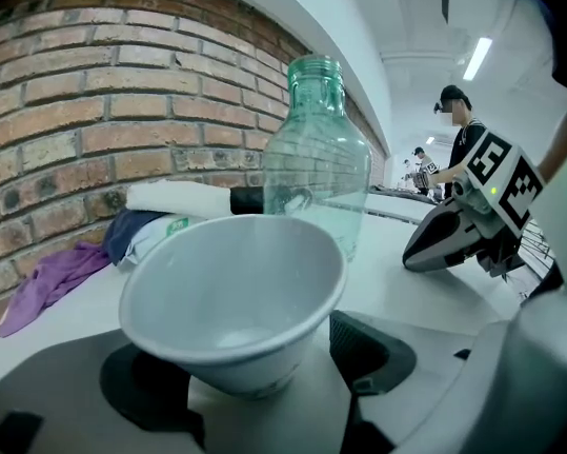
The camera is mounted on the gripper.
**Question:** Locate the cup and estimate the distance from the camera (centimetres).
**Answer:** (235,285), 11.7cm

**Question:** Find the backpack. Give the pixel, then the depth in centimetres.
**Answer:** backpack not found

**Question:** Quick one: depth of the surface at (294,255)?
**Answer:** 11.7cm

